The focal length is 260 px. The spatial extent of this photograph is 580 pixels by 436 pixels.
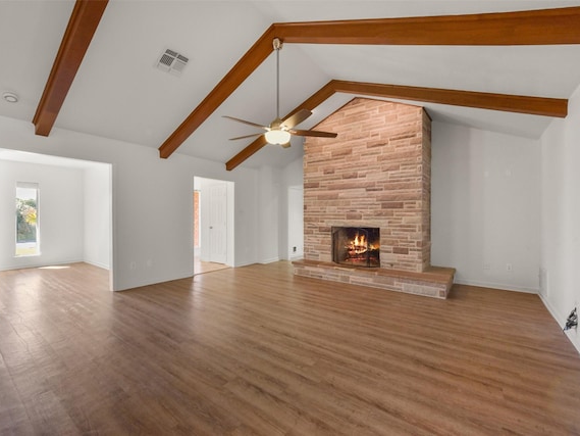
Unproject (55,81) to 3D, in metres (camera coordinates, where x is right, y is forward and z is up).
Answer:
(-2.61, 2.87, 1.52)

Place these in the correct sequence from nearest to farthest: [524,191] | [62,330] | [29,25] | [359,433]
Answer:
1. [359,433]
2. [29,25]
3. [62,330]
4. [524,191]

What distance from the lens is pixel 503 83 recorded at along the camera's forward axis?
2.85 metres

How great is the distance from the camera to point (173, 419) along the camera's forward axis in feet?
5.49

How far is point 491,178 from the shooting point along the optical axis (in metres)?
4.67

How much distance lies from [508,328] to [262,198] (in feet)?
18.3

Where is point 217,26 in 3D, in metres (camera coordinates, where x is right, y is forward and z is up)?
(-0.85, 3.06, 2.25)

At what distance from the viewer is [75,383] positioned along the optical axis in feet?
6.62

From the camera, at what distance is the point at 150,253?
4965 millimetres

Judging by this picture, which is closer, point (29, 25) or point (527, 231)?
point (29, 25)

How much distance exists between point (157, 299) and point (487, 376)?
13.6 ft

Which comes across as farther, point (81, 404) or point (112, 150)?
point (112, 150)

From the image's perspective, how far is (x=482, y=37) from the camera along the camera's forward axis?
2119 millimetres

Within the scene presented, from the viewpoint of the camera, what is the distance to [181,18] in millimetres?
2855

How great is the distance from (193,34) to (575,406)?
4786mm

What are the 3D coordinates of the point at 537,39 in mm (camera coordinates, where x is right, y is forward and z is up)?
(1813, 1945, 1308)

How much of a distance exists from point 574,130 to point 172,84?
4.72 m

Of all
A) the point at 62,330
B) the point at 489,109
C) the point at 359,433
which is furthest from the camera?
the point at 489,109

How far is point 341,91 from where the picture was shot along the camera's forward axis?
4.56 m

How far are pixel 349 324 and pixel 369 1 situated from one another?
10.6 feet

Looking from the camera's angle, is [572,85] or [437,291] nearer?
[572,85]

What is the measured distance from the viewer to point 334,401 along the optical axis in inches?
72.3

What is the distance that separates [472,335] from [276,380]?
7.33 ft
